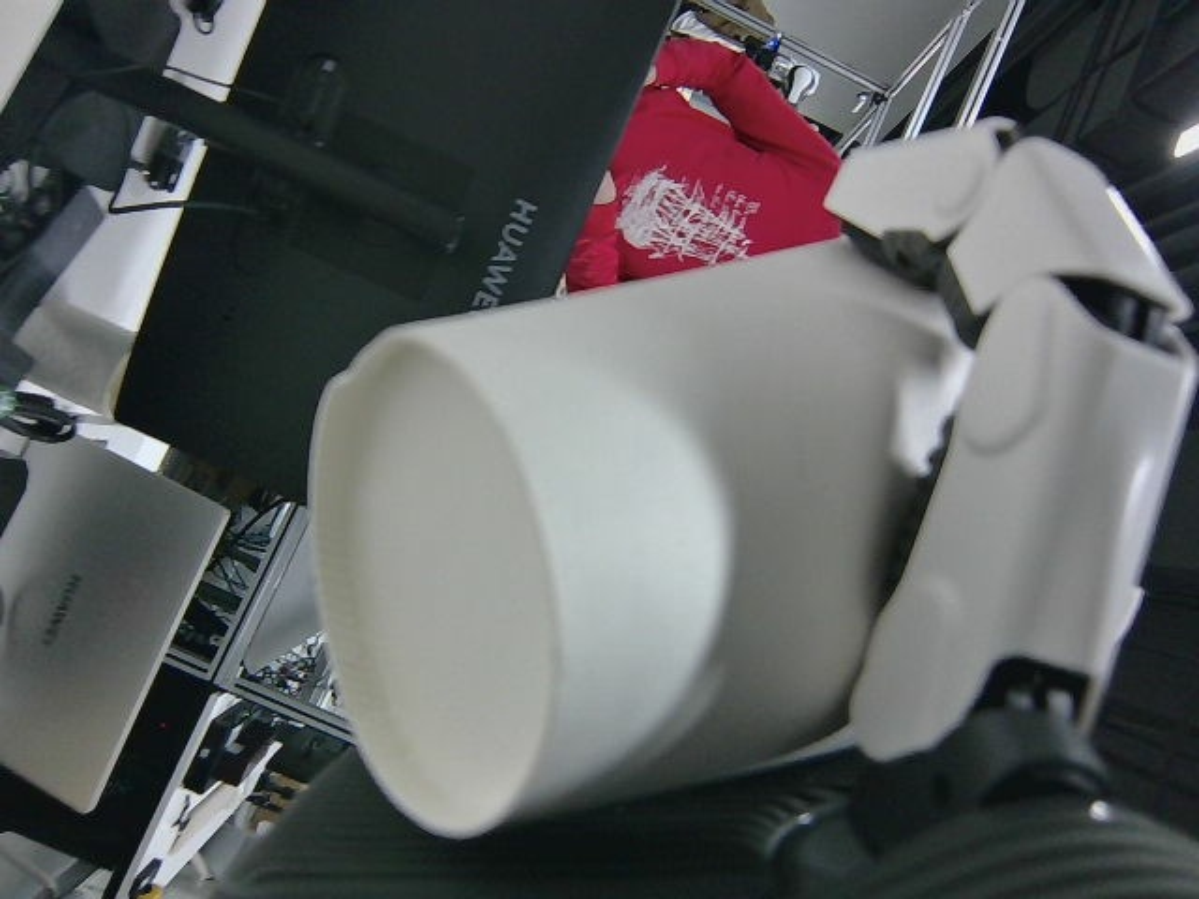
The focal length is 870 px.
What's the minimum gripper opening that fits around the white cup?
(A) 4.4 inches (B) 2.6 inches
B

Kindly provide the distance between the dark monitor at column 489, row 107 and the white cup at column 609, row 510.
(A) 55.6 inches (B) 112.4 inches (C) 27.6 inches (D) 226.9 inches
C

